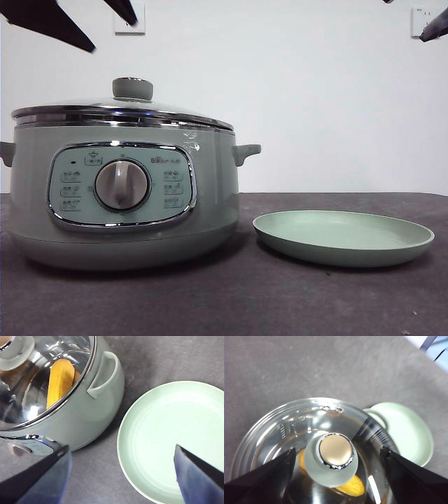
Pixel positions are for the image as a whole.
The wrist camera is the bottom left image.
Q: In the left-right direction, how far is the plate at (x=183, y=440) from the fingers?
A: 9.9 cm to the right.
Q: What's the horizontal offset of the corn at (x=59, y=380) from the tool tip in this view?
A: 11.4 cm to the left.
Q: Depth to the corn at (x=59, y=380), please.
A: 40.9 cm.
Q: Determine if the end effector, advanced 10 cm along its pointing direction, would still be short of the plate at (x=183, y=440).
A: Yes.
